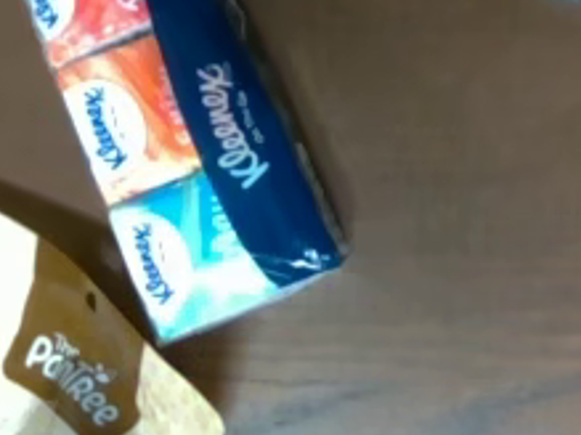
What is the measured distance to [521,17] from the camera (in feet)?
1.176

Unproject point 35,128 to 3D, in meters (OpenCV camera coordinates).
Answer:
(-0.110, -0.039, 0.372)

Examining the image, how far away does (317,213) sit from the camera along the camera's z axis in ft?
1.018

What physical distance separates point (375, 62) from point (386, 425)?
0.497 ft

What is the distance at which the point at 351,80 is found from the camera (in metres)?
0.363

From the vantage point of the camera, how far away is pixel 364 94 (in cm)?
36.2

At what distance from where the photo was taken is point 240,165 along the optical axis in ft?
0.993

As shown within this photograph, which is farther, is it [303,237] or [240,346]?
[240,346]

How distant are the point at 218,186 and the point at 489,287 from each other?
0.127 m

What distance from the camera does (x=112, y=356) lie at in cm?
34.1

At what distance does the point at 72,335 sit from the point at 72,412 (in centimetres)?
3.2

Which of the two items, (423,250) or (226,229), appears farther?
(423,250)

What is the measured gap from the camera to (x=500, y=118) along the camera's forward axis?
1.176ft

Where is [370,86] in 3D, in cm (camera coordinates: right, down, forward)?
(3.4, -5.6, 36.2)

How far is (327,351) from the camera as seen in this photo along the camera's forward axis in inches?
14.26

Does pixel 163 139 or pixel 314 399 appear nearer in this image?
pixel 163 139

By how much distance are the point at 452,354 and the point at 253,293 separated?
9.9cm

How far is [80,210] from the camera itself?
1.214 feet

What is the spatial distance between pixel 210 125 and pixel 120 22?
4.9 cm

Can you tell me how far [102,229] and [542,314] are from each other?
18.8 cm

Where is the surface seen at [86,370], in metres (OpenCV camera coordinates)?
(-0.083, 0.061, 0.353)
